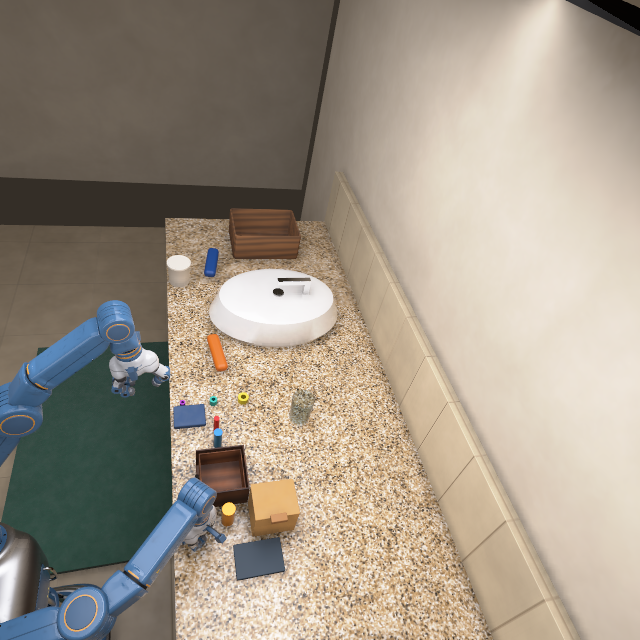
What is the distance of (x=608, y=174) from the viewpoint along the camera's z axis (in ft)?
3.052

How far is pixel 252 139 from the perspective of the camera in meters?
4.094

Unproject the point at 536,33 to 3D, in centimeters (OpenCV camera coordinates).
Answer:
(49.4, -65.3, 109.6)

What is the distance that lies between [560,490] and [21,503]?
7.189 feet

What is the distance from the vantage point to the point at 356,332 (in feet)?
6.543

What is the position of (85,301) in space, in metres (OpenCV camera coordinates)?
(-1.503, -0.119, 3.080)

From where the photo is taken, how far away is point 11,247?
3302 millimetres

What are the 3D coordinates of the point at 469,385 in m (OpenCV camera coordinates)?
(0.435, 0.191, 1.400)

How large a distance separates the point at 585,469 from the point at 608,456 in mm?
72

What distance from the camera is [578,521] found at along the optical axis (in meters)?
1.033

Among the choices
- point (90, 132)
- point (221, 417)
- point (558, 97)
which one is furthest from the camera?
point (90, 132)

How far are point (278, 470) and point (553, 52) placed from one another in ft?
4.304

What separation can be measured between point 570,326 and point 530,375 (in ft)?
0.572

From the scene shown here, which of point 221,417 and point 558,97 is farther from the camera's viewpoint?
point 221,417

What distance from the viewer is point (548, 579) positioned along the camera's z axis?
111.7 cm

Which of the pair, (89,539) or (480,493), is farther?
(89,539)

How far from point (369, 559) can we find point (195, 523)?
509mm

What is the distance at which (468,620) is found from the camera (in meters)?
1.293

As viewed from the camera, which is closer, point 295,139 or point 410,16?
point 410,16

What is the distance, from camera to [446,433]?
57.30 inches

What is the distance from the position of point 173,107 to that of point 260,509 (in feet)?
11.277

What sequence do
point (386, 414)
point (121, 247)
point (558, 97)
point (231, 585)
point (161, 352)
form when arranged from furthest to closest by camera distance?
point (121, 247)
point (161, 352)
point (386, 414)
point (231, 585)
point (558, 97)

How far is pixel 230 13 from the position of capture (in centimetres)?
339.7
